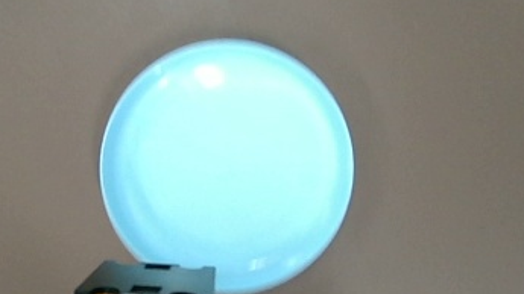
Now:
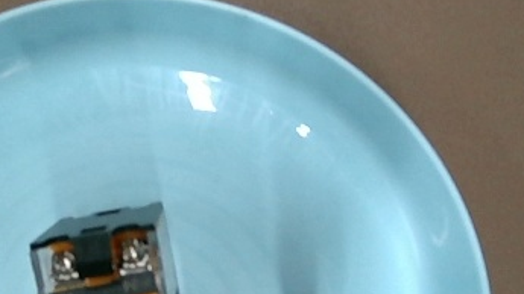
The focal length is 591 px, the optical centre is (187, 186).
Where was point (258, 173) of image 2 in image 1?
[245, 91]
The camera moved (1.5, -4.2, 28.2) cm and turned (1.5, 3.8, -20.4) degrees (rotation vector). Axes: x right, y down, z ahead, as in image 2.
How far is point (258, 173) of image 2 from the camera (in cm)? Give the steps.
In image 1: (245, 91)
Lens distortion: small
Without the rotation = (245, 91) rotated by (-1.5, -3.8, 20.4) degrees = (233, 126)
Shift in y = 126 − 173 = -47 px
Pixels from centre = 126 − 186 = -60 px
Depth = (focal length × move down − pixels from centre × move ahead) ÷ shift = (591 × (-4.2) − (-60) × 28.2) ÷ (-47) = (-2482.2 − (-1692)) ÷ (-47) = -790.2 ÷ (-47) = 16.8 cm
